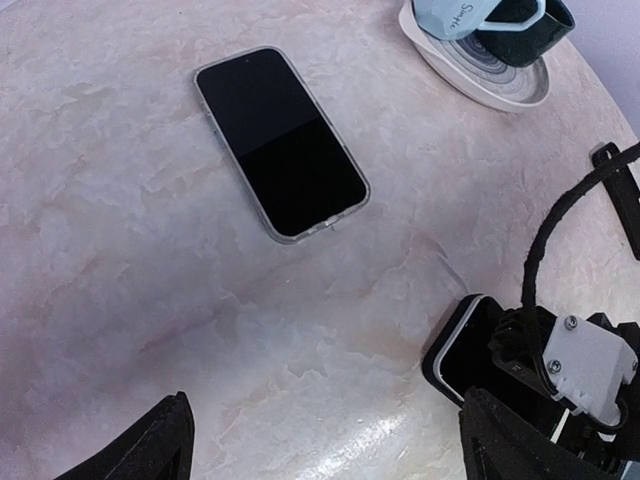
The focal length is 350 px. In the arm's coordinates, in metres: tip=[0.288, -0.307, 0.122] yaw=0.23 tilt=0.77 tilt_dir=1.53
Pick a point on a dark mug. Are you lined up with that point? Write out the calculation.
Dark mug: at (518, 49)
Going straight down, the gripper lands at: (278, 376)
Error right in the image ~ 0.235 m
Error up in the image ~ 0.290 m
Image right, in the arm's axes = (cos(yaw), sin(yaw)) = (cos(0.23), sin(0.23)) = (0.974, 0.228)
Image up, in the arm's axes = (-sin(yaw), cos(yaw)) = (-0.228, 0.974)
Move = error right * image right + error up * image up = 0.235 * (0.974, 0.228) + 0.290 * (-0.228, 0.974) = (0.163, 0.336) m
Target = tip + move = (0.288, -0.307) + (0.163, 0.336) = (0.451, 0.029) m
Distance to move = sqrt(0.163**2 + 0.336**2) = 0.373 m
Lined up (within 0.02 m)? 0.373 >= 0.02, so no
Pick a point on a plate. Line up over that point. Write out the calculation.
Plate: at (503, 87)
Going straight down, the gripper lands at: (278, 376)
Error right in the image ~ 0.222 m
Error up in the image ~ 0.254 m
Image right, in the arm's axes = (cos(yaw), sin(yaw)) = (cos(0.23), sin(0.23)) = (0.974, 0.228)
Image up, in the arm's axes = (-sin(yaw), cos(yaw)) = (-0.228, 0.974)
Move = error right * image right + error up * image up = 0.222 * (0.974, 0.228) + 0.254 * (-0.228, 0.974) = (0.158, 0.298) m
Target = tip + move = (0.288, -0.307) + (0.158, 0.298) = (0.446, -0.009) m
Distance to move = sqrt(0.158**2 + 0.298**2) = 0.337 m
Lined up already (within 0.02 m)? 0.337 >= 0.02, so no
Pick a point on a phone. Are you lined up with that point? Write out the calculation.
Phone: at (303, 179)
Going straight down, the gripper lands at: (278, 376)
Error right in the image ~ 0.016 m
Error up in the image ~ 0.126 m
Image right, in the arm's axes = (cos(yaw), sin(yaw)) = (cos(0.23), sin(0.23)) = (0.974, 0.228)
Image up, in the arm's axes = (-sin(yaw), cos(yaw)) = (-0.228, 0.974)
Move = error right * image right + error up * image up = 0.016 * (0.974, 0.228) + 0.126 * (-0.228, 0.974) = (-0.013, 0.126) m
Target = tip + move = (0.288, -0.307) + (-0.013, 0.126) = (0.275, -0.181) m
Distance to move = sqrt((-0.013)**2 + 0.126**2) = 0.127 m
Lined up (within 0.02 m)? 0.127 >= 0.02, so no
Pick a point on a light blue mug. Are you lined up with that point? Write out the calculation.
Light blue mug: at (445, 19)
Going straight down, the gripper lands at: (278, 376)
Error right in the image ~ 0.139 m
Error up in the image ~ 0.287 m
Image right, in the arm's axes = (cos(yaw), sin(yaw)) = (cos(0.23), sin(0.23)) = (0.974, 0.228)
Image up, in the arm's axes = (-sin(yaw), cos(yaw)) = (-0.228, 0.974)
Move = error right * image right + error up * image up = 0.139 * (0.974, 0.228) + 0.287 * (-0.228, 0.974) = (0.070, 0.311) m
Target = tip + move = (0.288, -0.307) + (0.070, 0.311) = (0.358, 0.004) m
Distance to move = sqrt(0.070**2 + 0.311**2) = 0.319 m
Lined up (within 0.02 m)? 0.319 >= 0.02, so no
